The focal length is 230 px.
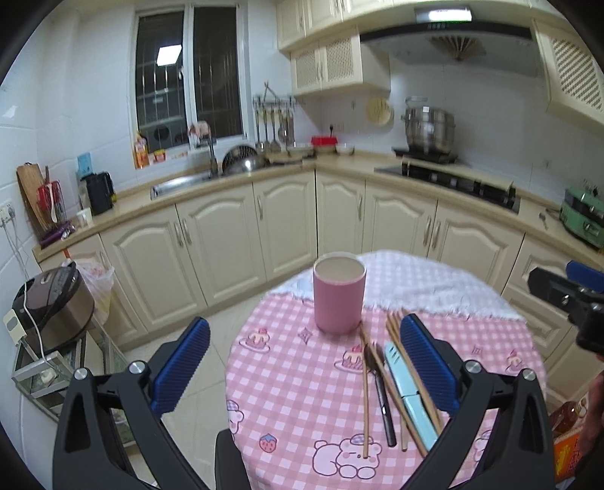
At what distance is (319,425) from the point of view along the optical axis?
231 mm

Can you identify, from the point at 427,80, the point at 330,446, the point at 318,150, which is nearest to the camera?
the point at 330,446

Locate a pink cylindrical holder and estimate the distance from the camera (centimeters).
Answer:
[338, 296], 32.4 centimeters

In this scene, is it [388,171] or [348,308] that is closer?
[348,308]

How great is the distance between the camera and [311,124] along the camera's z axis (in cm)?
187.3

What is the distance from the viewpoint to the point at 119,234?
0.844 m

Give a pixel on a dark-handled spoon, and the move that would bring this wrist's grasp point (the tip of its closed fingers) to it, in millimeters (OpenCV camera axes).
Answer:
[381,396], offset (104, 160, 126)

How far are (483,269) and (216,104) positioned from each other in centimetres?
196.4

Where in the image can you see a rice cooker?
(53, 301)

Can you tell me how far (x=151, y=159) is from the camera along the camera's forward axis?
1264 mm

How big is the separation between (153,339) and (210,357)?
0.426 m

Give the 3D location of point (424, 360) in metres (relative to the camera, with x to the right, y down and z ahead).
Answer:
(0.051, 0.046, 0.082)

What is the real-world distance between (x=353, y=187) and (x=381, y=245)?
34.3 cm

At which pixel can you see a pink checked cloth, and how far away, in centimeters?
(302, 380), 29.4 centimeters

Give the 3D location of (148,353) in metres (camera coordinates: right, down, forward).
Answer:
(-0.919, 0.598, 1.045)

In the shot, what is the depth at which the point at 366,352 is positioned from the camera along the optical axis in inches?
12.76

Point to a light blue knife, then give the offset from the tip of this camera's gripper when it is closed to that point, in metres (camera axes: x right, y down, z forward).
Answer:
(410,396), offset (0.140, 0.156, 0.110)

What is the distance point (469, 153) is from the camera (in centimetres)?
104.6

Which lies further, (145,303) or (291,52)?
(291,52)

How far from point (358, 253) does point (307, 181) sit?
21.61 inches

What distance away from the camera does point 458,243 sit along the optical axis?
2.687 ft

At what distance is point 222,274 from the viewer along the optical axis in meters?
1.298
